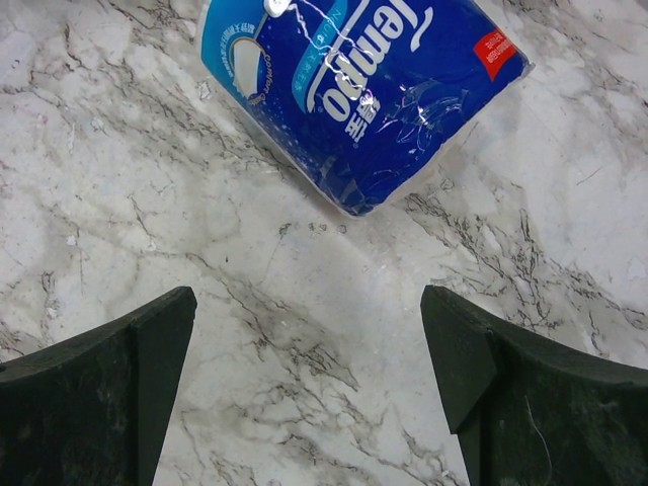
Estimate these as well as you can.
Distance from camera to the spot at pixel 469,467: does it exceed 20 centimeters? No
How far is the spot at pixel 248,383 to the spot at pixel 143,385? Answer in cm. About 15.2 centimeters
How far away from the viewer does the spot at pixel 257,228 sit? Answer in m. About 0.248 meters
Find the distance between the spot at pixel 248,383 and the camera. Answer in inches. About 9.8 inches
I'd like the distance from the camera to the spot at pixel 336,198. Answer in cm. About 18.6 centimeters
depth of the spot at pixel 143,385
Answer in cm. About 10.5 centimeters
